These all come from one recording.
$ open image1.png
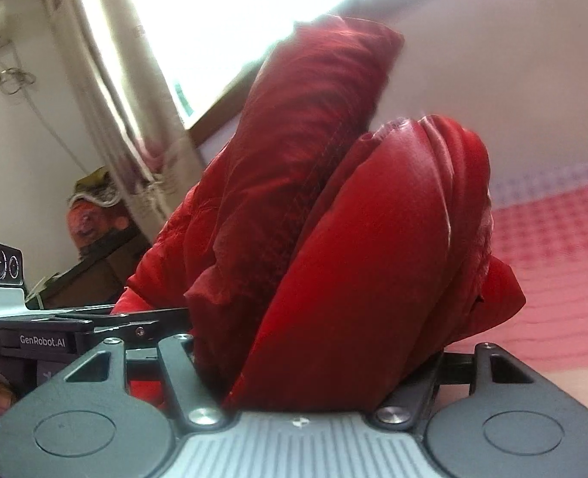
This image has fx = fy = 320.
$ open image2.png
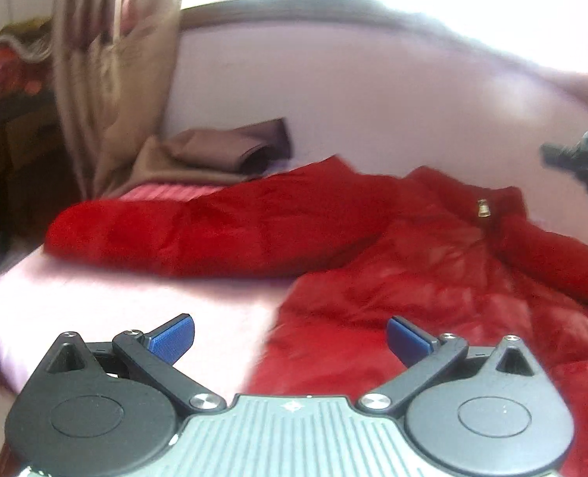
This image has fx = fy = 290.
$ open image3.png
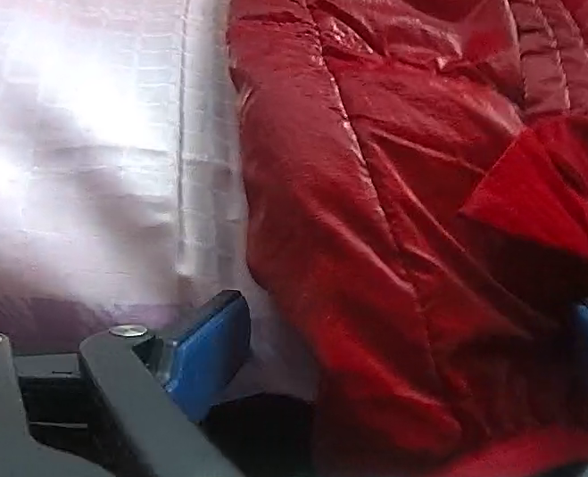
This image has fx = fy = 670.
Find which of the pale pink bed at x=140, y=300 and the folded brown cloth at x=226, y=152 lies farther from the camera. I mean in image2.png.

folded brown cloth

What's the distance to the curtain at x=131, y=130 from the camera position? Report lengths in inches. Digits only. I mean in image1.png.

31.4

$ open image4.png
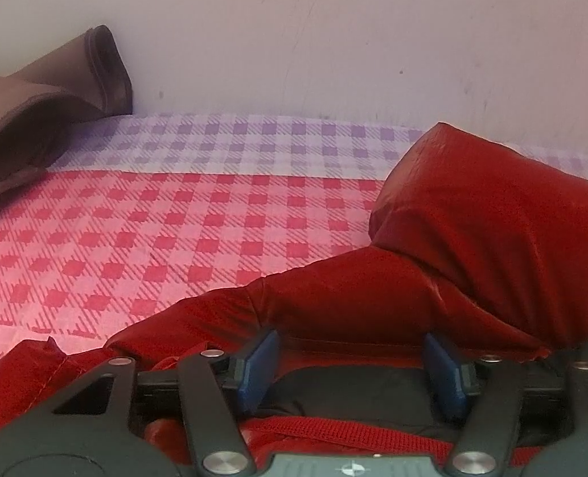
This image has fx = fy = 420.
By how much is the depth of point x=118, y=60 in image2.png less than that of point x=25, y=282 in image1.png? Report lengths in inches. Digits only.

25.1

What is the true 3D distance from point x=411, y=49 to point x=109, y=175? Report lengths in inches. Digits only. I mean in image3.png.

4.0

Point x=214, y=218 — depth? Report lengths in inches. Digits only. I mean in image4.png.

9.9

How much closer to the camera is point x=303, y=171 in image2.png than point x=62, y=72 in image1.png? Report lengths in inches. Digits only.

33.6

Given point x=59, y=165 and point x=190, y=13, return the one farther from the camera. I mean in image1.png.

point x=59, y=165

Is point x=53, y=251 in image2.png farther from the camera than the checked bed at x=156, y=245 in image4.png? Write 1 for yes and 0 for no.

1

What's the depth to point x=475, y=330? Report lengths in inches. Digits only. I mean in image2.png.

8.1

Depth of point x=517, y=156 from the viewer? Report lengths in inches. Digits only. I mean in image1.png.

14.6

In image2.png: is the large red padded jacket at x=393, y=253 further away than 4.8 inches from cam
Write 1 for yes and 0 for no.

1

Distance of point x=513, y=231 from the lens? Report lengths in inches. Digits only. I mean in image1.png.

11.6

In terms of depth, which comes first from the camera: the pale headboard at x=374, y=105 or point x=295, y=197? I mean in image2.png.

point x=295, y=197

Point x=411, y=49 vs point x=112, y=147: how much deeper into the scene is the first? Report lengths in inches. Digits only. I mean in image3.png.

1.1

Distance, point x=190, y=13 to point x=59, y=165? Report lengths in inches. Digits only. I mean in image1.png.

41.1

